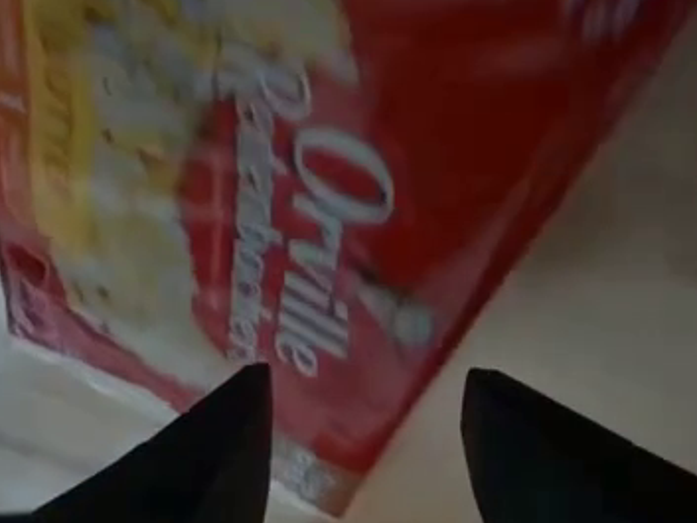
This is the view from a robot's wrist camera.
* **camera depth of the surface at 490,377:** 9.8 cm
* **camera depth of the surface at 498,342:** 12.2 cm
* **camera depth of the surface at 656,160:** 9.0 cm
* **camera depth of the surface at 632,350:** 11.1 cm
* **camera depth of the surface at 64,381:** 21.3 cm
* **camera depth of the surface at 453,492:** 15.7 cm
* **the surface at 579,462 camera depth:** 7.0 cm
